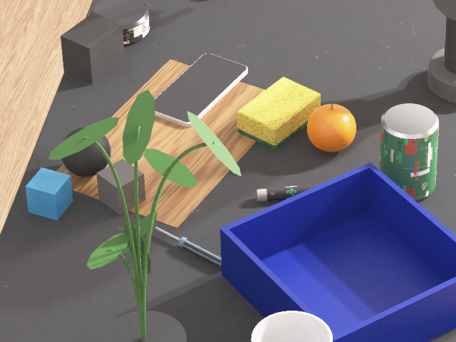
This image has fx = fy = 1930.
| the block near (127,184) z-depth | 2.49 m. |
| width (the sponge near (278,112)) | 0.07 m. |
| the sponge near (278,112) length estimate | 0.11 m. |
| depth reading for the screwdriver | 2.43 m. |
